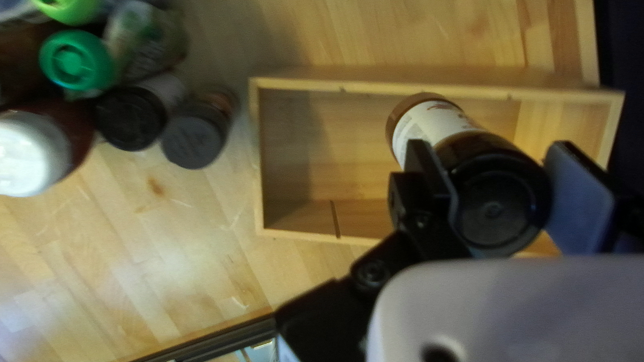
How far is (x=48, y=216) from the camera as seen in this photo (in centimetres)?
43.1

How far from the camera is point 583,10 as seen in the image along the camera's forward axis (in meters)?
0.389

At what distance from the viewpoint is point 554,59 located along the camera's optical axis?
40.5 cm

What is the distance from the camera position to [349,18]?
1.232ft

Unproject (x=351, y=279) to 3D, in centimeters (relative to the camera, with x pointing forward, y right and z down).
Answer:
(11.5, 0.8, 2.7)

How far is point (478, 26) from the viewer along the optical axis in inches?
15.22

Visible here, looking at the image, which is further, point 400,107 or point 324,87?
point 324,87

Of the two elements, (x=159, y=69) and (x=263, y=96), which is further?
(x=263, y=96)

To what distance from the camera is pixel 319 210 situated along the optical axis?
1.364 feet

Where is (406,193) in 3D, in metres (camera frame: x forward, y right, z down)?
(0.144, 0.029, 0.004)

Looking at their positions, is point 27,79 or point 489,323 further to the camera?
point 27,79

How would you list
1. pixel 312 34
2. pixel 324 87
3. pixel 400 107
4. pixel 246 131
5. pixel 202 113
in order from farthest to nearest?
1. pixel 246 131
2. pixel 312 34
3. pixel 324 87
4. pixel 202 113
5. pixel 400 107

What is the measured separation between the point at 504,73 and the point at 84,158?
1.144ft

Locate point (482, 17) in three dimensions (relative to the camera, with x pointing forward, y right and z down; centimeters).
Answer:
(38.4, 15.1, -15.3)

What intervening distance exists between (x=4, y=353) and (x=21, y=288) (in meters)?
0.098

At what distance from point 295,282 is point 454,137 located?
356 mm

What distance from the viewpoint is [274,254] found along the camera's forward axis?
471mm

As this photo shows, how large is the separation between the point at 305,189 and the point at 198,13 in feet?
0.637

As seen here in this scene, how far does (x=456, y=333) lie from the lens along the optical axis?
0.251 feet

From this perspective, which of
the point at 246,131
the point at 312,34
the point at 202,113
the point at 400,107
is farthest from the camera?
the point at 246,131

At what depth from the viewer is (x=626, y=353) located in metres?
0.067

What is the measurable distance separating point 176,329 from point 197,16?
0.355 meters

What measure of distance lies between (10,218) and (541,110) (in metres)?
0.532
